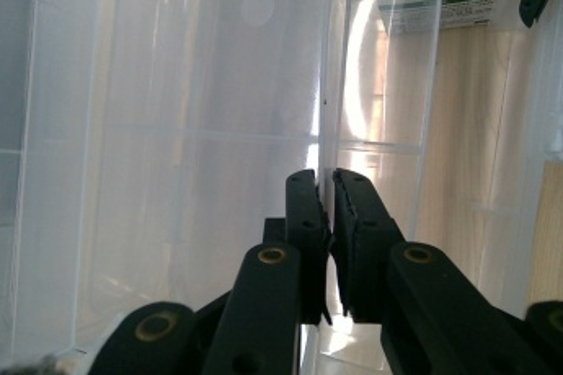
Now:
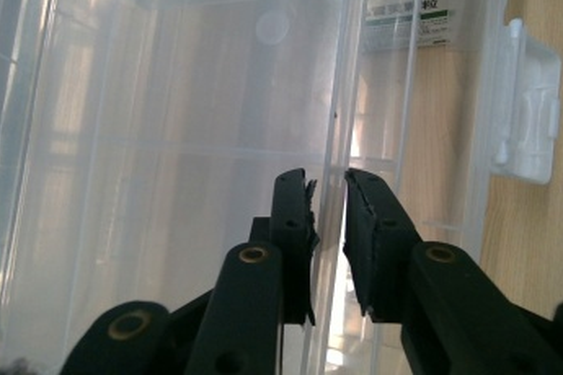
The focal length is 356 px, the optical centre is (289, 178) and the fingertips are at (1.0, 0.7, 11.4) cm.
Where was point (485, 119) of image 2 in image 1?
[540, 108]
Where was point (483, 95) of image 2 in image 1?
[539, 83]
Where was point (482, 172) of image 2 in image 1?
[535, 160]
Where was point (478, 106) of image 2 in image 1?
[533, 94]
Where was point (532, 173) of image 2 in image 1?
out of view
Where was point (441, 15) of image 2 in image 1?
out of view
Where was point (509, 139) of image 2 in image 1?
out of view
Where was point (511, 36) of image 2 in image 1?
out of view
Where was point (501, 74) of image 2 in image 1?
[559, 62]
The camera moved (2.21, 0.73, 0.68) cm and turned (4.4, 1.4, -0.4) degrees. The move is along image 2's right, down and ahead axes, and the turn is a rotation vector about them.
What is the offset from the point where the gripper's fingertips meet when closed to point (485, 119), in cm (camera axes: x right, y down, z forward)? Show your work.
In image 1: (540, 108)
Lens distortion: small
Without the rotation = (540, 108) rotated by (-4.4, -1.4, 0.4) degrees = (525, 139)
Parallax in x = 525 - 485 = 40 px
Pixels from centre = 525 - 289 = 236 px
Depth = (focal length × move right - pixels from centre × move ahead) / parallax = (356 × 2.21 - 236 × 0.68) / 40 = (786.76 - 160.48) / 40 = 626.28 / 40 = 15.7 cm
Right of the camera = (x - centre x) × depth / focal length = (485 - 289) × 15.7 / 356 = 8.6 cm
Down from the camera = (y - centre y) × depth / focal length = (119 - 178) × 15.7 / 356 = -2.6 cm
From the fingertips = (right, down, depth) - fingertips = (8.6, -2.6, 15.7) - (1.0, 0.7, 11.4) = (7.6, -3.3, 4.3) cm
If I closed now, would that point be between the fingertips? no
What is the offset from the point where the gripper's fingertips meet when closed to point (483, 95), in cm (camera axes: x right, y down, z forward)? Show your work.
In image 1: (539, 83)
Lens distortion: small
Without the rotation = (539, 83) rotated by (-4.4, -1.4, 0.4) degrees = (523, 115)
Parallax in x = 523 - 483 = 40 px
Pixels from centre = 523 - 289 = 234 px
Depth = (focal length × move right - pixels from centre × move ahead) / parallax = (356 × 2.21 - 234 × 0.68) / 40 = (786.76 - 159.12) / 40 = 627.64 / 40 = 15.7 cm
Right of the camera = (x - centre x) × depth / focal length = (483 - 289) × 15.7 / 356 = 8.6 cm
Down from the camera = (y - centre y) × depth / focal length = (95 - 178) × 15.7 / 356 = -3.7 cm
From the fingertips = (right, down, depth) - fingertips = (8.6, -3.7, 15.7) - (1.0, 0.7, 11.4) = (7.6, -4.4, 4.3) cm
If I closed now, would that point be between the fingertips? no
